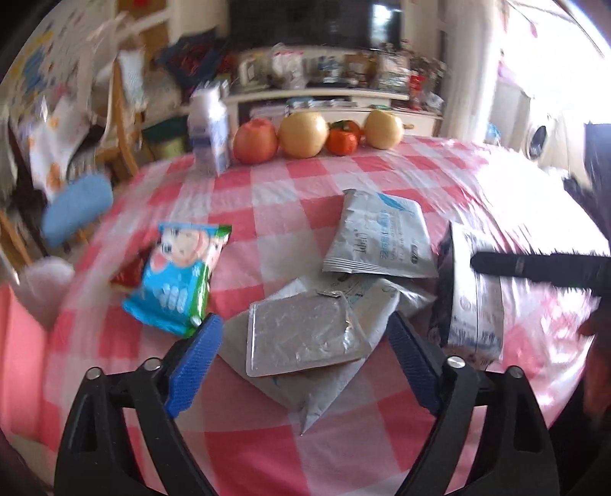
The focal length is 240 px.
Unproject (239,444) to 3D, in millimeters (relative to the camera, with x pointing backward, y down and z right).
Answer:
(-105, 119, -42)

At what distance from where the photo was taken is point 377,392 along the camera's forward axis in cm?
13.0

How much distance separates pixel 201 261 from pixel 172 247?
0.031m

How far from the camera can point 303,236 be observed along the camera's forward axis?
0.235 metres

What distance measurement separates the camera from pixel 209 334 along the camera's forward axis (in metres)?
0.093

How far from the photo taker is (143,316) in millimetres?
146

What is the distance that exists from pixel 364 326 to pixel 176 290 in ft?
0.445

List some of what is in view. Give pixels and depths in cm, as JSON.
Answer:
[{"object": "apple", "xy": [255, 140], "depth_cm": 32.3}, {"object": "grey plastic bag", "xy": [316, 396], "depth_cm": 10.1}, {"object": "silver foil tray", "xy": [305, 335], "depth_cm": 12.2}, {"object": "small upright carton", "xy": [210, 133], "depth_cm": 28.8}]

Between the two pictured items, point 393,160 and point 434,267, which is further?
point 393,160

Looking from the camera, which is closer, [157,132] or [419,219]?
[419,219]

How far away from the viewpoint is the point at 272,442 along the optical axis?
0.353 feet

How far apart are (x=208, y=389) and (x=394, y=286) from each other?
148 mm

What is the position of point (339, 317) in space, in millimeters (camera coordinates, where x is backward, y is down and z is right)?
(-130, 37, 18)

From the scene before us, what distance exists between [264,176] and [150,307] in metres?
0.243

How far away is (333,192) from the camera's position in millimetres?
294

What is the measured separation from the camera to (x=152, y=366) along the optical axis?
0.207 feet

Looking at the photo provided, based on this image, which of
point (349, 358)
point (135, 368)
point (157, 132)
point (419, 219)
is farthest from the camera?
point (157, 132)

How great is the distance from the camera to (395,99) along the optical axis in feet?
4.160
